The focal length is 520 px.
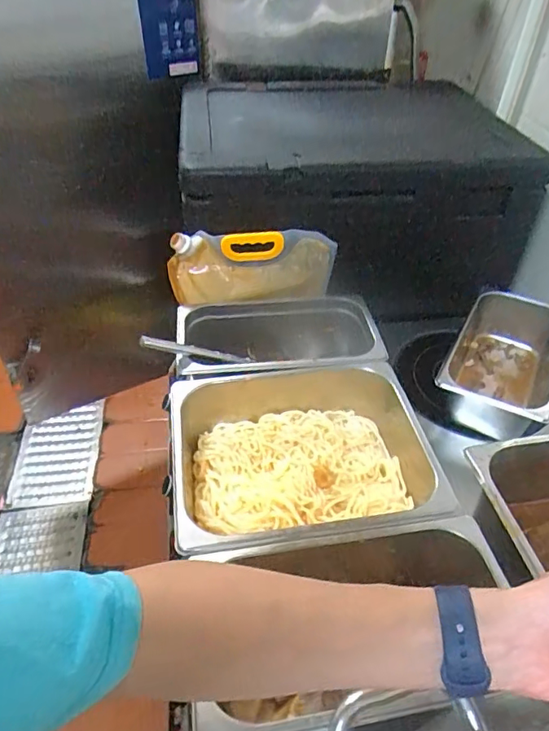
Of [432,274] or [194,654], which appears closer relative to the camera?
[194,654]

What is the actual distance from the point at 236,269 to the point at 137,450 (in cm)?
128.1

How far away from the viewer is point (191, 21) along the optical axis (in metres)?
1.059

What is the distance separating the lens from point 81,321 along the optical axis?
1747 mm

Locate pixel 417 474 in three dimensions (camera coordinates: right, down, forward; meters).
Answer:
(0.192, 0.146, 0.695)

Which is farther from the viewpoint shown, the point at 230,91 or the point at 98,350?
the point at 98,350

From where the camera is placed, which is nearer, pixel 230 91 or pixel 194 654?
pixel 194 654

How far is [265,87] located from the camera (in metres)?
1.122

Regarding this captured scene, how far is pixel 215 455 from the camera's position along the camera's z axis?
725 mm

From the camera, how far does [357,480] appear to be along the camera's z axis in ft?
2.349

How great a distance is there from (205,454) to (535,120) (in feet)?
3.124

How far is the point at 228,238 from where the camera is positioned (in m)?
0.825

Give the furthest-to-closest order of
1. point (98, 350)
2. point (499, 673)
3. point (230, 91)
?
point (98, 350) > point (230, 91) > point (499, 673)

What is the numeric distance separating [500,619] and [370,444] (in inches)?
18.19

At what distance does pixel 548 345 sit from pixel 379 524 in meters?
0.647

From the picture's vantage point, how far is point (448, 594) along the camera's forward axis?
32.2 cm

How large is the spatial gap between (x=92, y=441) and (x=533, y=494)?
1688 mm

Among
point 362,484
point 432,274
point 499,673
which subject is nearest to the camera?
point 499,673

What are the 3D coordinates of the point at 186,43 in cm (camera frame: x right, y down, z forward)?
(-20.0, -73.6, 118.0)

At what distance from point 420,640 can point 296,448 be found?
44.0cm

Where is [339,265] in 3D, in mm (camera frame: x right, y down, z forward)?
(126, -195, 1008)

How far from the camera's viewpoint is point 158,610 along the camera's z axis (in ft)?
1.051

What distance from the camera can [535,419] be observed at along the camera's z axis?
778 millimetres
